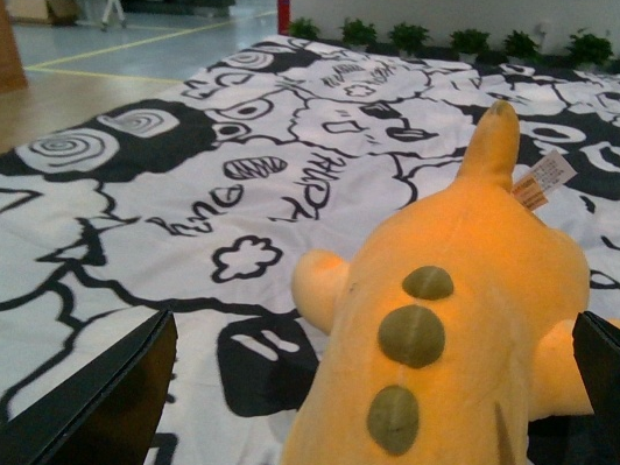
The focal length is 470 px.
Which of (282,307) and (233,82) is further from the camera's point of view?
(233,82)

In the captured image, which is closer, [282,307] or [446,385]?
[446,385]

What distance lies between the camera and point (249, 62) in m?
1.089

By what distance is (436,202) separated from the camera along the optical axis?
0.249 meters

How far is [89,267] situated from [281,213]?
184mm

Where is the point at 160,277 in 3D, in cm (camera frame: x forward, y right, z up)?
(37.7, -11.9, -3.6)

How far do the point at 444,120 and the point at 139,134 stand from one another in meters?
0.485

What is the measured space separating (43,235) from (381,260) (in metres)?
0.344

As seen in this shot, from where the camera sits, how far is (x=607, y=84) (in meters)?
1.039

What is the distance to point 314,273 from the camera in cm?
27.3

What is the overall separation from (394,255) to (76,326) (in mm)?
235

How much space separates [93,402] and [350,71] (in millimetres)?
1061

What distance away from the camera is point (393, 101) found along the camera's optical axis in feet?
2.816

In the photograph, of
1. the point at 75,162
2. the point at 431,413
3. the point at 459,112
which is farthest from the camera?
the point at 459,112

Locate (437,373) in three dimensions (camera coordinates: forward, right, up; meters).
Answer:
(0.150, 0.042, -0.046)

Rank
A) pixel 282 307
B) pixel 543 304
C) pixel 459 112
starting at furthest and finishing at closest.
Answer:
pixel 459 112 > pixel 282 307 > pixel 543 304

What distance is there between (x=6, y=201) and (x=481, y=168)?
1.486 feet

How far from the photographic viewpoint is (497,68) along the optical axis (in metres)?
1.138

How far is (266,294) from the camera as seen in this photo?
363mm

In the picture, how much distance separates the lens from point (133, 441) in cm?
8.6

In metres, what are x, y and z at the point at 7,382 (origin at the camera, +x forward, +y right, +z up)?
(0.282, -0.178, -0.089)

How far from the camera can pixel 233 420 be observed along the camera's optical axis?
267 millimetres

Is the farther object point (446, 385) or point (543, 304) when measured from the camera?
point (543, 304)
